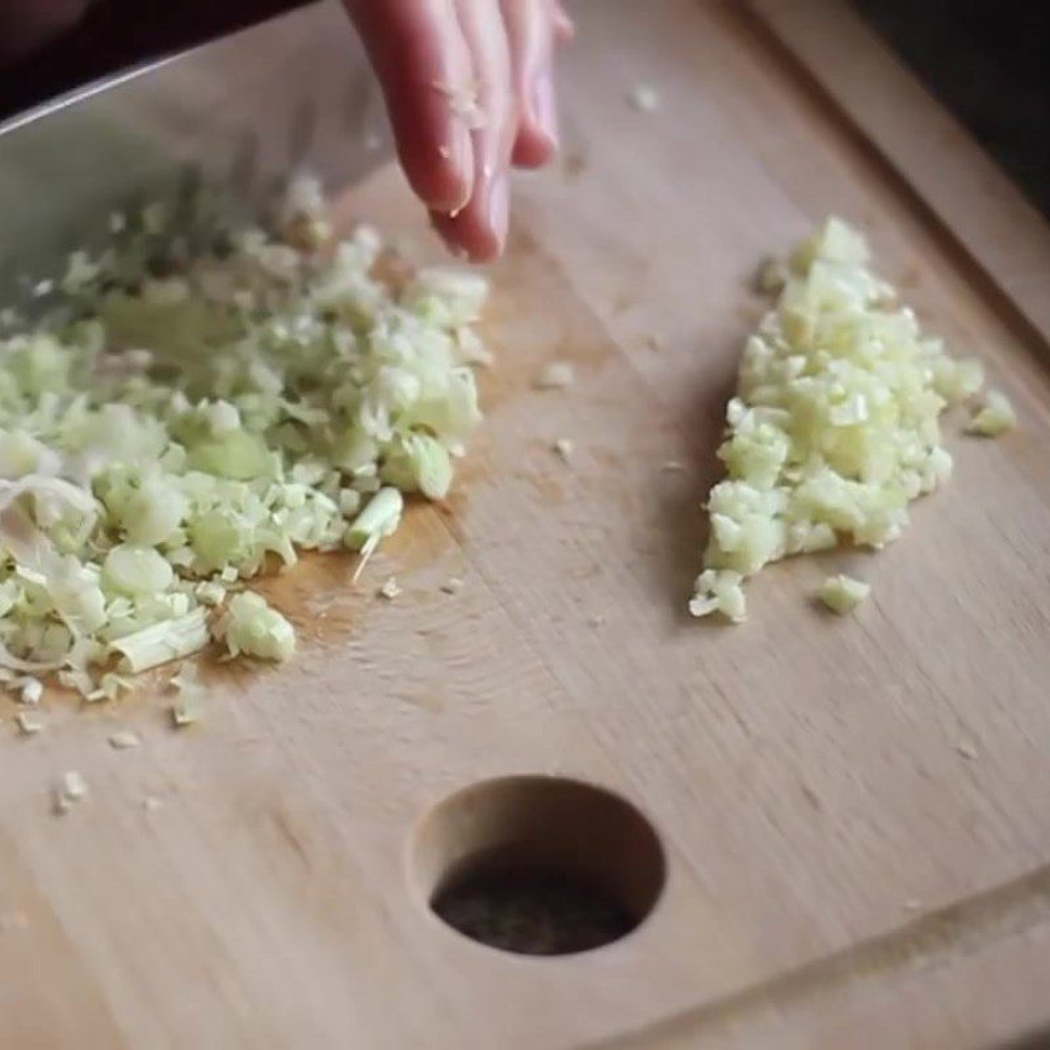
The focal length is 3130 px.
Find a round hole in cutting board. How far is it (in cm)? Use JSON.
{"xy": [538, 864], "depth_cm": 55.2}
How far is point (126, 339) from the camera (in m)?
0.609
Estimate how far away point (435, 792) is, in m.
0.538
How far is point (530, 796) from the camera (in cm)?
54.2
